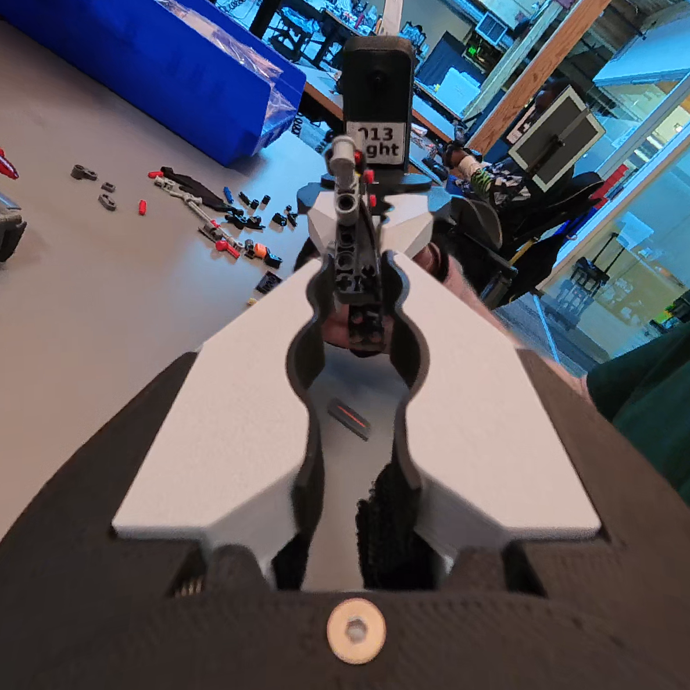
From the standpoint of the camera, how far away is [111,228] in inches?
12.73

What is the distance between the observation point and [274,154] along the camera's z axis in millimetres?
628

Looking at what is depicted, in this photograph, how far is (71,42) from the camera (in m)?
0.446

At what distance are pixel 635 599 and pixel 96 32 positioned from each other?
576 mm

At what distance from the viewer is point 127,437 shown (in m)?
0.079

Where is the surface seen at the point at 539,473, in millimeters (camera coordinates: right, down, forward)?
(29, 19, 71)

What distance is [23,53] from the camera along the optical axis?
421 mm

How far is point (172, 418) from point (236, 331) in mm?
25

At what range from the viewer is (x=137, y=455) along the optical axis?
0.076 m

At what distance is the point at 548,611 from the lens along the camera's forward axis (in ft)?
0.173

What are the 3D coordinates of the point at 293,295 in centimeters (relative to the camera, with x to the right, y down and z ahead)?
(-1.2, -1.3, 11.1)

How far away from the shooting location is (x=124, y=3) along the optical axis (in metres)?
0.415

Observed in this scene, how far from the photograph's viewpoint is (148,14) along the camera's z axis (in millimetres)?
418

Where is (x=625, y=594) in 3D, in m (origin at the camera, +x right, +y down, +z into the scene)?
(0.034, 0.029, 0.058)
